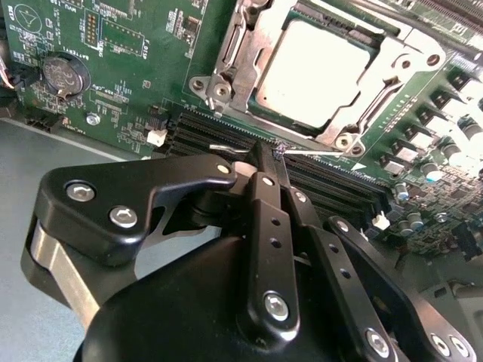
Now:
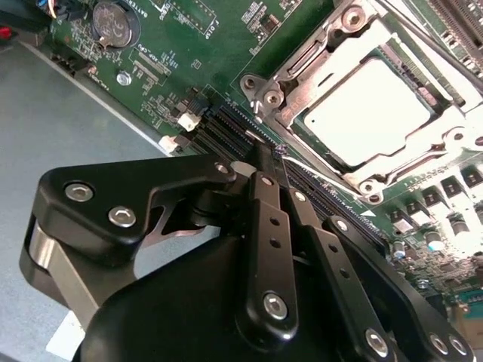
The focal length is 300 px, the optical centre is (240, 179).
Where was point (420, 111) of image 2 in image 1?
[359, 53]
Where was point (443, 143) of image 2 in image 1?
[395, 76]
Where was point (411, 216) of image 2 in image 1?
[397, 156]
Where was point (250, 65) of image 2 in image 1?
[191, 68]
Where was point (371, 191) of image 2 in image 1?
[349, 145]
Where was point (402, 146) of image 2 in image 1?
[357, 92]
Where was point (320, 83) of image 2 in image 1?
[255, 61]
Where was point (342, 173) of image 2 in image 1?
[314, 137]
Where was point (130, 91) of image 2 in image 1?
[103, 128]
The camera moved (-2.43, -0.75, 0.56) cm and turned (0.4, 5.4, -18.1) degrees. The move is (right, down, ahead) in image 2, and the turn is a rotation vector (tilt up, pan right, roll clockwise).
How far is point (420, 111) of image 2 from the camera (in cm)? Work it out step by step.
Match in image 1: (359, 53)
Lens distortion: small
Without the rotation = (359, 53) rotated by (-0.4, -5.4, 18.1) degrees = (359, 97)
Disparity in x = 359 - 420 = -61 px
Pixels from centre = 359 - 240 = 119 px
Depth = (focal length * move right - pixels from centre * move ahead) / disparity = (300 * (-2.43) - 119 * 0.56) / (-61) = (-729 - 66.64) / (-61) = -795.64 / (-61) = 13.0 cm
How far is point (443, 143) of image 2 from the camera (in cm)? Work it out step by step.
Match in image 1: (395, 76)
Lens distortion: small
Without the rotation = (395, 76) rotated by (-0.4, -5.4, 18.1) degrees = (383, 129)
Disparity in x = 383 - 443 = -60 px
Pixels from centre = 383 - 240 = 143 px
Depth = (focal length * move right - pixels from centre * move ahead) / disparity = (300 * (-2.43) - 143 * 0.56) / (-60) = (-729 - 80.08) / (-60) = -809.08 / (-60) = 13.5 cm
